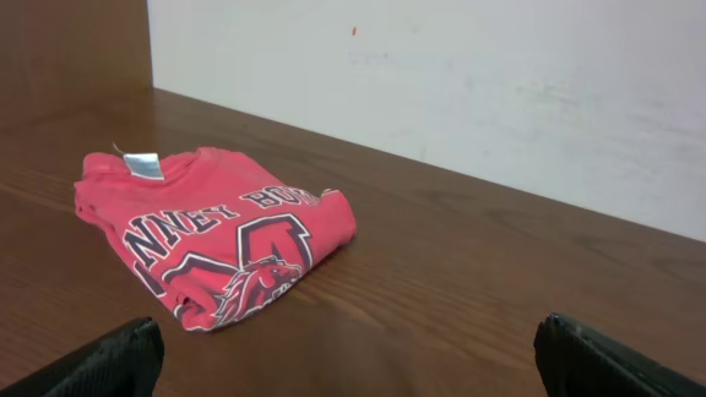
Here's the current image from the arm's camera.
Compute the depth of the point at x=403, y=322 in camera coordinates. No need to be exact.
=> Depth: 34 cm.
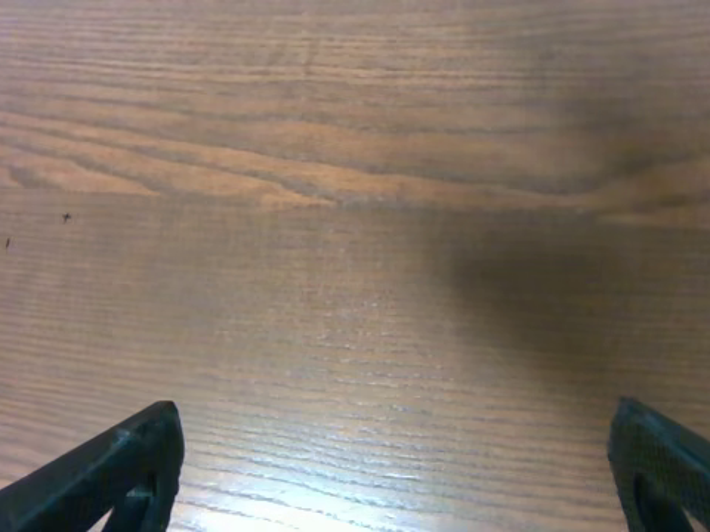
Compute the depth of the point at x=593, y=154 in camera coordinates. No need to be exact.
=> Depth: 25 cm.
